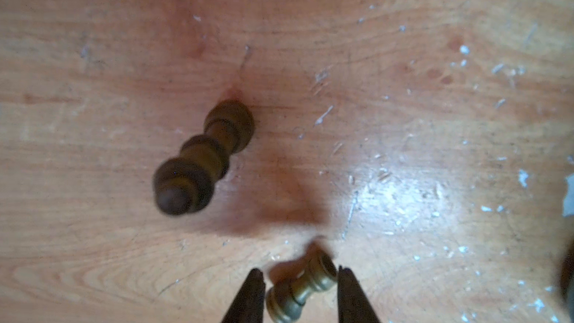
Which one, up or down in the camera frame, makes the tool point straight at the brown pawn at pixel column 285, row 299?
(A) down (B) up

(A) down

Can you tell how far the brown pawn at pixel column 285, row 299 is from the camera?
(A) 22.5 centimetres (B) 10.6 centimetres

(B) 10.6 centimetres

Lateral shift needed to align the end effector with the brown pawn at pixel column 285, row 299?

left: 0.5 centimetres

